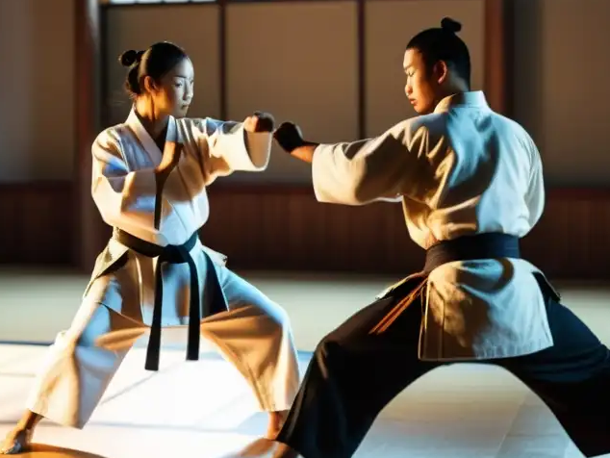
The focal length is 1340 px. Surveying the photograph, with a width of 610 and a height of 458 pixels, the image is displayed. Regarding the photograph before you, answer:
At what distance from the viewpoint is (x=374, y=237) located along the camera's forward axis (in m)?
7.75

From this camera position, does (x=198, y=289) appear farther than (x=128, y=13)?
No

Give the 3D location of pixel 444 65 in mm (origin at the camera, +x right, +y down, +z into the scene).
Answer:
(339, -395, 3238)

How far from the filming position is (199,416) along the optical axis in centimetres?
420

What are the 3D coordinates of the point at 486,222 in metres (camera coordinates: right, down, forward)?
(0.43, -0.01, 3.18)

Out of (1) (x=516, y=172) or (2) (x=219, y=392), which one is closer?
(1) (x=516, y=172)

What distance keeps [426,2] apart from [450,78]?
445 cm

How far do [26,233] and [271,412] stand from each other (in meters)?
4.71

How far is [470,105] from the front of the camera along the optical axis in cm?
324

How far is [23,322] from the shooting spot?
242 inches

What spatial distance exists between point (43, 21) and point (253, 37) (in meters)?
1.32

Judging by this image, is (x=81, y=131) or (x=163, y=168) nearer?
(x=163, y=168)

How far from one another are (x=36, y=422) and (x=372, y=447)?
948mm

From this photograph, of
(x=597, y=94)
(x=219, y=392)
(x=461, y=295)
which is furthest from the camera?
(x=597, y=94)

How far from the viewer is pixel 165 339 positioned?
14.5 ft

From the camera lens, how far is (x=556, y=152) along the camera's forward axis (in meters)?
7.50

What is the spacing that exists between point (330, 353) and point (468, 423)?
3.40ft

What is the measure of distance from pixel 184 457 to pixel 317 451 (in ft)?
2.07

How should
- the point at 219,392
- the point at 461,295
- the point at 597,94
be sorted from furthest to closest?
the point at 597,94 > the point at 219,392 > the point at 461,295

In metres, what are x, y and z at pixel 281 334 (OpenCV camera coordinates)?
(-0.07, 0.30, 3.83)

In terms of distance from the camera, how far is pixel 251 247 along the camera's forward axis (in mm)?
7991

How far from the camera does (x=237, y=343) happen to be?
386cm

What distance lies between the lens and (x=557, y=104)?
7.46 metres
